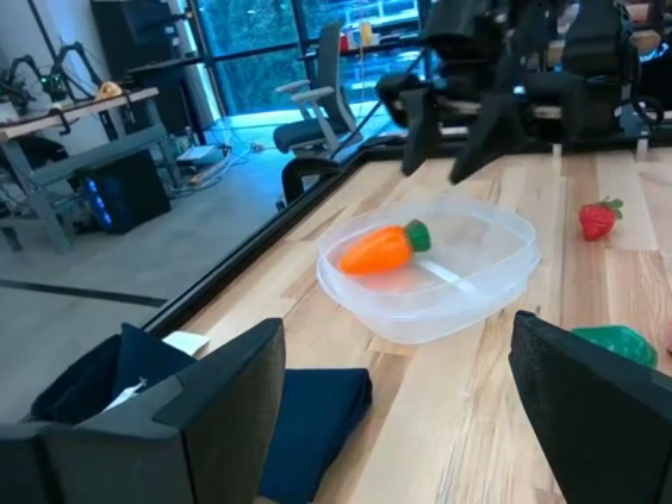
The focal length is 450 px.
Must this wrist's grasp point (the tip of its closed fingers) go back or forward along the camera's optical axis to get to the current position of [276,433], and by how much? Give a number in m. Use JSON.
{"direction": "forward", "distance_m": 0.154}

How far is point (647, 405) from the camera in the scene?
0.061m

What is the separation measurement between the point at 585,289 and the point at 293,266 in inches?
11.23

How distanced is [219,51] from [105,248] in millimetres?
2685

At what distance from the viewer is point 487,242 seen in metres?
0.423

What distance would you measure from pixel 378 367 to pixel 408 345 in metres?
0.031

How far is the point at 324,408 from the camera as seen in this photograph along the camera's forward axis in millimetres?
274

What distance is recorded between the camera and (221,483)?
71mm

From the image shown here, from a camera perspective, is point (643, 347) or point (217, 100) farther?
point (217, 100)

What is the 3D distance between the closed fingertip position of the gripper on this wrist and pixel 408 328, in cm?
22.1

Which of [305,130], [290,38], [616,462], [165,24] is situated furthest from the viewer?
[290,38]

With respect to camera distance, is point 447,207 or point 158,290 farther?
point 158,290

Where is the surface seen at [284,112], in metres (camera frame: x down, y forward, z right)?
(-1.491, 4.897, -0.542)

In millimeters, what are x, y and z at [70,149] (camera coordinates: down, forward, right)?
(-789, 3538, -2032)

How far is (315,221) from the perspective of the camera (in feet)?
1.965

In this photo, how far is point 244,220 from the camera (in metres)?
2.986

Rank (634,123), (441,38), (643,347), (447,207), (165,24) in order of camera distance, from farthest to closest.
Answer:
(165,24)
(634,123)
(447,207)
(441,38)
(643,347)

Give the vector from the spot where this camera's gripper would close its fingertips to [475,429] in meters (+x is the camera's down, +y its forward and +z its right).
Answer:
(0.085, 0.155, 0.069)

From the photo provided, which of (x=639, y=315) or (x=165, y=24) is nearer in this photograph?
(x=639, y=315)

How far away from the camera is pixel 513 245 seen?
0.386m

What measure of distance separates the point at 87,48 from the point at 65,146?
3.132 feet

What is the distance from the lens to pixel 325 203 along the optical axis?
0.651 meters

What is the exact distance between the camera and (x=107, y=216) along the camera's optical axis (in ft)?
10.482

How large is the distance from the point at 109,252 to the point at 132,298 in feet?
2.583

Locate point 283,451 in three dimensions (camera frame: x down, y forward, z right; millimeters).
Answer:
(109, 247, -28)

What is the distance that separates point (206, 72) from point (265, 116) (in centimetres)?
72.9

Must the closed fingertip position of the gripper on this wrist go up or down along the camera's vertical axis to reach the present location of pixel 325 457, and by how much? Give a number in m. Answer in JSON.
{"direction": "down", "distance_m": 0.089}
